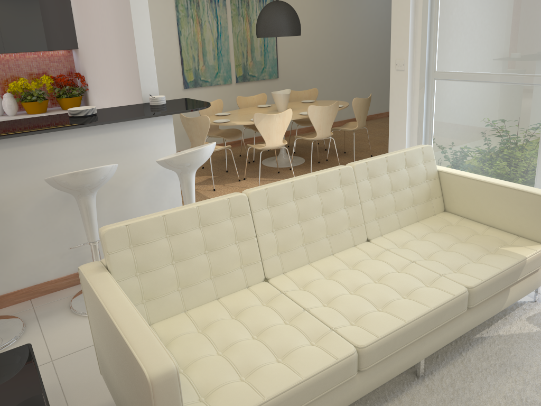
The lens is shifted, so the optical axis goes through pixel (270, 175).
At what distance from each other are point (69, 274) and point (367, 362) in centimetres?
243

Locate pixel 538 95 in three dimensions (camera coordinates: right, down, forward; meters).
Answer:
(2.39, -0.71, 4.17)

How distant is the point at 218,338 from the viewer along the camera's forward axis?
2.12 meters

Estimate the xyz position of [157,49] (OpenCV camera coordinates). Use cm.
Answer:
(-161, -179, 666)

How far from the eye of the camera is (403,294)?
241 cm

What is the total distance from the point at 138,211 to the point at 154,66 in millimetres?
1333

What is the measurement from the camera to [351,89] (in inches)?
350

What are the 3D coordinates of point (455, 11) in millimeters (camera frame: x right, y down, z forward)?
(1842, -1635, 4667)

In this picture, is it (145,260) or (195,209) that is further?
(195,209)

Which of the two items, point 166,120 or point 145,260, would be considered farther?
point 166,120

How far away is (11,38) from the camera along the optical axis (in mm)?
5339

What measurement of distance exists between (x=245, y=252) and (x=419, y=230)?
4.17ft

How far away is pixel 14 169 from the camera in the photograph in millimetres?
3153

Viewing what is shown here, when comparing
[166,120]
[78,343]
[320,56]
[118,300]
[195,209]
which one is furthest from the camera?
[320,56]

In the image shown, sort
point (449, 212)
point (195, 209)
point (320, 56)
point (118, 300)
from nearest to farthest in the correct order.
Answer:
point (118, 300), point (195, 209), point (449, 212), point (320, 56)

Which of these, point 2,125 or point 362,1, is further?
point 362,1

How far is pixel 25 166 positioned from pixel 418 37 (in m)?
3.99

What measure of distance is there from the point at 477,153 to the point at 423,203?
1.88 meters

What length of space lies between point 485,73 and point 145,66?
3.22 m

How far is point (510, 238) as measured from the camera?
9.67 ft

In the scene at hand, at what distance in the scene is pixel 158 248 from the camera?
227cm

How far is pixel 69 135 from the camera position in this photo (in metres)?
3.30

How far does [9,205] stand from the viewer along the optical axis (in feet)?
10.4
